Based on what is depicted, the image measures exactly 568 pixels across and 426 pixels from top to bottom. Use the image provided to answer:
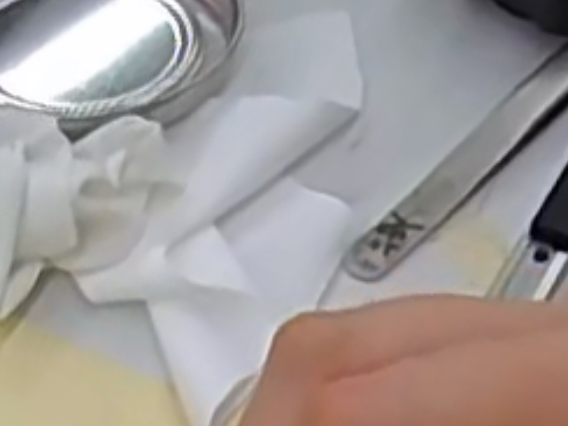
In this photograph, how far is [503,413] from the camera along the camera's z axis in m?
0.152

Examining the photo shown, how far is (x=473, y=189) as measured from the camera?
32.0 centimetres

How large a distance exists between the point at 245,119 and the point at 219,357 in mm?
67

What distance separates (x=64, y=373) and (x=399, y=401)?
139 mm

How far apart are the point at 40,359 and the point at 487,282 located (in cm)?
9.8

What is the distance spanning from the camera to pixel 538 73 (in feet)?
1.142

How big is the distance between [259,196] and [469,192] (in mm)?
47

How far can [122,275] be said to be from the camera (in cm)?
28.5

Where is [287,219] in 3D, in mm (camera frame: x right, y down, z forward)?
(1, 2, 309)

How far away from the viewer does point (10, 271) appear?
0.280 m

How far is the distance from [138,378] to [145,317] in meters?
0.014

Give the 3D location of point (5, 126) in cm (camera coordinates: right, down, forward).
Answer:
(-6.0, -1.9, 29.8)

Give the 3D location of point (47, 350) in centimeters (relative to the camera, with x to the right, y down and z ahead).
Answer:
(-4.8, 2.8, 28.2)

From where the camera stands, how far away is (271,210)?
0.310m

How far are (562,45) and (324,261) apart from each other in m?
0.092

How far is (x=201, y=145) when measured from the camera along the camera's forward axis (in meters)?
0.318

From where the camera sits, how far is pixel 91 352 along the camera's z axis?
0.283 metres

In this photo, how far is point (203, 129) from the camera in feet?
1.048
